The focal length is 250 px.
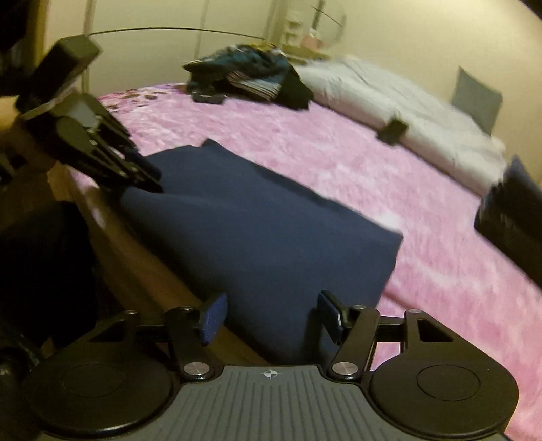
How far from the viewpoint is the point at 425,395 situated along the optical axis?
1.62 inches

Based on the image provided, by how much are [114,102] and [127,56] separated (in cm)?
97.4

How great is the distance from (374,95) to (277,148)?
0.621 metres

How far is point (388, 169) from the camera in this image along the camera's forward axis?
0.587 metres

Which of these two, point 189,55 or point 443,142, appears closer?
point 443,142

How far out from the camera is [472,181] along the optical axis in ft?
2.217

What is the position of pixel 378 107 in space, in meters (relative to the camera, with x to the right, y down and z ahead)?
(0.412, -0.459, 0.812)

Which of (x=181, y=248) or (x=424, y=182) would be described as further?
(x=424, y=182)

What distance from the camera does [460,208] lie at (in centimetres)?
55.4

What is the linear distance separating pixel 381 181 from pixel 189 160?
1.321 ft

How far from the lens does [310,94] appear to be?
31.26 inches

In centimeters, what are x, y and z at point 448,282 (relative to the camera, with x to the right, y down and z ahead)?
(28.1, 8.2, 31.8)

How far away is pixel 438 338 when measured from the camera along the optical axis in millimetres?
65

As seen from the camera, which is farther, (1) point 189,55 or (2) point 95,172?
(1) point 189,55

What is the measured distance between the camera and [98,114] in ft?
0.724

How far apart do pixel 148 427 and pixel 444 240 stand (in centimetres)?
52.6

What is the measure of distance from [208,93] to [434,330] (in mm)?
778

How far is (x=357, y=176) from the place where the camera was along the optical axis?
50.2 centimetres

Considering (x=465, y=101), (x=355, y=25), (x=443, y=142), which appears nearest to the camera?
(x=443, y=142)

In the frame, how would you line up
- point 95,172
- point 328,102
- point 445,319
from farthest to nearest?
point 328,102
point 445,319
point 95,172

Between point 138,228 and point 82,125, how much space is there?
0.125 m

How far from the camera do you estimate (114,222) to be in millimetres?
253

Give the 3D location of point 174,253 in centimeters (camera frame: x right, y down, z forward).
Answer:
(-7.9, 2.0, 20.2)
